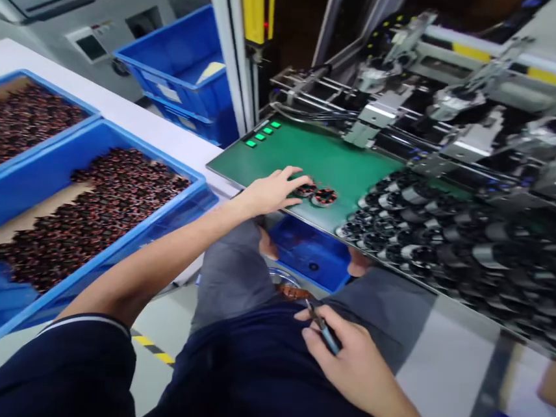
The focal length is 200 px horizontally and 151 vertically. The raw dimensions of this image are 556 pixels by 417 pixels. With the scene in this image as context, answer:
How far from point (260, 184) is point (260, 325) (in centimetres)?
37.1

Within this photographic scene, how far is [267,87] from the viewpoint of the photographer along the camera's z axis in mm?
638

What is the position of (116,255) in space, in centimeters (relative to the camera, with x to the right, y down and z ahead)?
(-30.2, 11.7, 36.9)

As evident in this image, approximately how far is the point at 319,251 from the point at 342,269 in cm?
17.4

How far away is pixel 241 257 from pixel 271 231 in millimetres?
763

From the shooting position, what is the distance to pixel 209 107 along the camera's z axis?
639mm

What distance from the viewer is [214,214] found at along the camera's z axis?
34.6 cm

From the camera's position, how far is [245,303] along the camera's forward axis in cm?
45.2

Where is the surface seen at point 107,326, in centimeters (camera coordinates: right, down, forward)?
(-19.5, 17.9, 23.0)

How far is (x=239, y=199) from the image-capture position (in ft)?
1.204

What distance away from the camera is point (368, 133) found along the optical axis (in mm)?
457

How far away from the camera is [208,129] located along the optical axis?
2.487 feet

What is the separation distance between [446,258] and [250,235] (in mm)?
400

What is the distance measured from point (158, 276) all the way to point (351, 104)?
653 millimetres

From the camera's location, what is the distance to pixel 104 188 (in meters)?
0.483

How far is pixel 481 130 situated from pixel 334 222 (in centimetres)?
34.6

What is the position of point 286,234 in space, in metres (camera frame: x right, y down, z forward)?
(0.050, 0.208, 1.258)

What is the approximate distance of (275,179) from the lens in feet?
1.333
